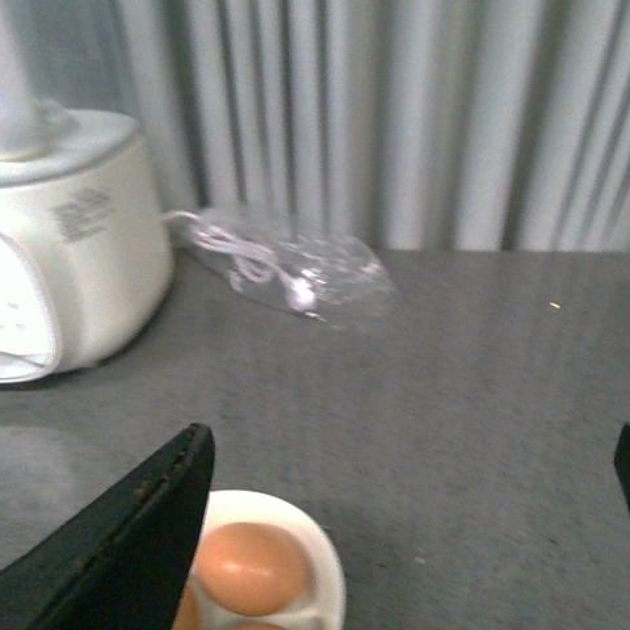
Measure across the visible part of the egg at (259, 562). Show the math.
Real span ≈ 4.7 cm
Edges: (208, 593), (295, 541)
Span in the image = sqrt((295 - 208)^2 + (593 - 541)^2) = 101 px
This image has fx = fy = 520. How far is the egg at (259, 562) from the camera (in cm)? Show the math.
Depth = focal length * real span / span in the image = 520 * 4.7 / 101 = 24.2 cm
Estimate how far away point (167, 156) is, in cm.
56.0
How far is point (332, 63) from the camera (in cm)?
52.1
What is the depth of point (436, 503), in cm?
33.8
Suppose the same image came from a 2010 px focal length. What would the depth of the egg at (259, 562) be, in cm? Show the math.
Depth = focal length * real span / span in the image = 2010 * 4.7 / 101 = 93.5 cm
